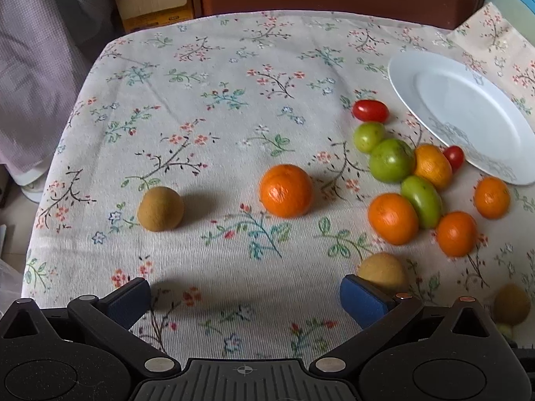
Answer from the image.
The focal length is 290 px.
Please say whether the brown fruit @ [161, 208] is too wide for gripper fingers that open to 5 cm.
no
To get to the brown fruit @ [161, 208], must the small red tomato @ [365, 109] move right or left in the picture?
left
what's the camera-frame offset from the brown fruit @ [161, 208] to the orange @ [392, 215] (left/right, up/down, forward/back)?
right 12.8 cm, down 0.4 cm, back 1.1 cm
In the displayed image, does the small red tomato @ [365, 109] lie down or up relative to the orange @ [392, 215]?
up
